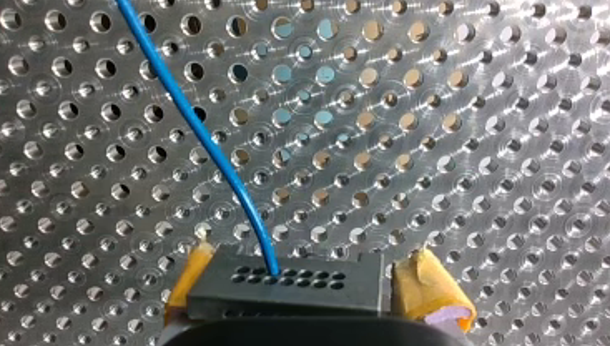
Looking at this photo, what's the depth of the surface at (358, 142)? 242 millimeters
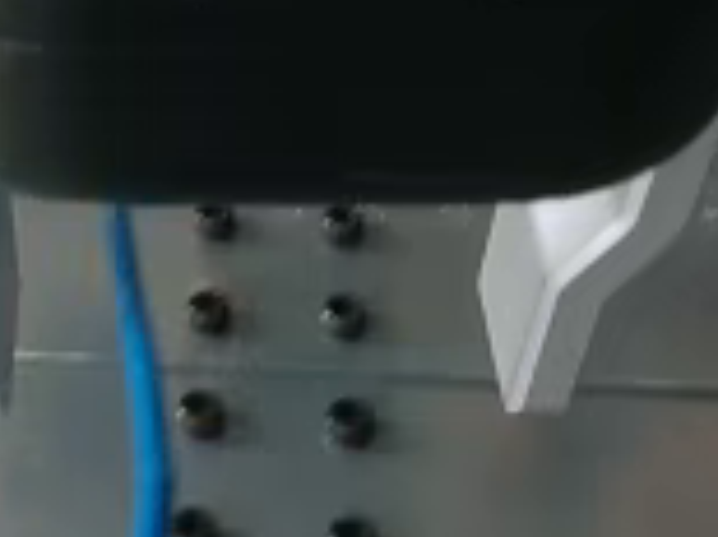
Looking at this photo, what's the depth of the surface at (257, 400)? 295 millimeters
